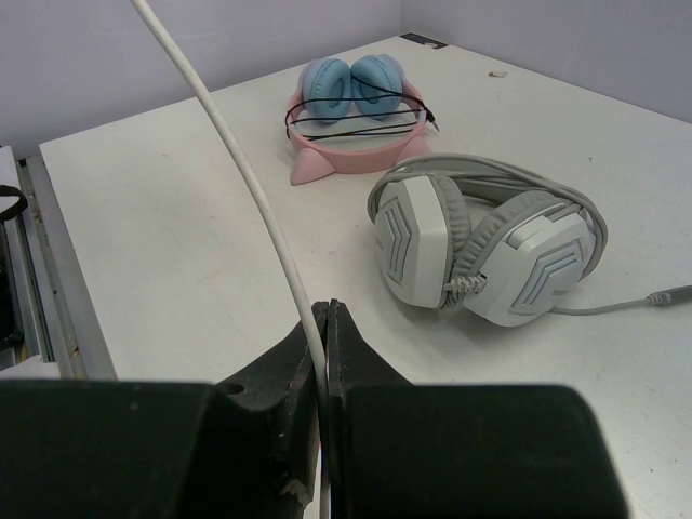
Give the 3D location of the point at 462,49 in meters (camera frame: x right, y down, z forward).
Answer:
(0.212, -0.397, 0.770)

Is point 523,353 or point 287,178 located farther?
point 287,178

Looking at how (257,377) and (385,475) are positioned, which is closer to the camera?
(385,475)

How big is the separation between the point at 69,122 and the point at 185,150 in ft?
0.735

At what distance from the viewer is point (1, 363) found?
1.094 ft

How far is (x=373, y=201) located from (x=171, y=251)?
0.205m

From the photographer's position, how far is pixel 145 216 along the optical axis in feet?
1.506

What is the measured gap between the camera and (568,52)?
62.3 centimetres

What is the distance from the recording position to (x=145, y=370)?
31.9 centimetres

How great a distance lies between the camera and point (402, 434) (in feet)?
0.103

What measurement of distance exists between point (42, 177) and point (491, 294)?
0.584 metres

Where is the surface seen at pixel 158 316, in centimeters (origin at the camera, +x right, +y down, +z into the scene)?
(-15.9, 4.3, 35.7)

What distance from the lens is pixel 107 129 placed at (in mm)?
620

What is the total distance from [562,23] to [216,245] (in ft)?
1.929

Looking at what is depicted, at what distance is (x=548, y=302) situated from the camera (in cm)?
28.3

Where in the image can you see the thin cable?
(253, 181)

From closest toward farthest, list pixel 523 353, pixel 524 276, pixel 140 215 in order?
pixel 524 276 → pixel 523 353 → pixel 140 215

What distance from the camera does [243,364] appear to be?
31.7 cm
